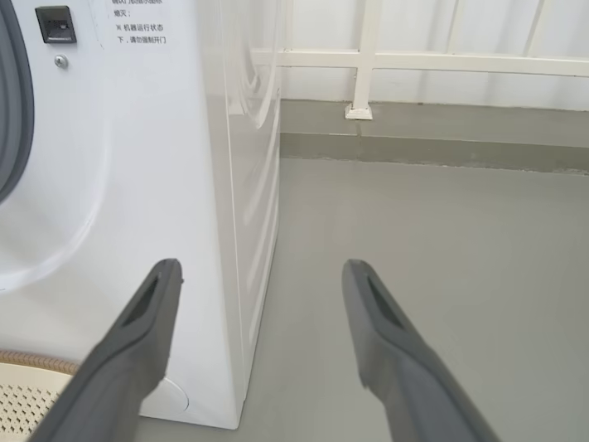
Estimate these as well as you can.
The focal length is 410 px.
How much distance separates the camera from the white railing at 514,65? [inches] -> 44.8in.
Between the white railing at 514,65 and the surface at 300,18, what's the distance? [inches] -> 22.8in.
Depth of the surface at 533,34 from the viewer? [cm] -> 108.0cm.
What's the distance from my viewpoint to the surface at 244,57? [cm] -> 34.9cm.
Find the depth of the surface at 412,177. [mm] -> 1067mm.
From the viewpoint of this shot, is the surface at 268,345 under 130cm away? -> Yep.
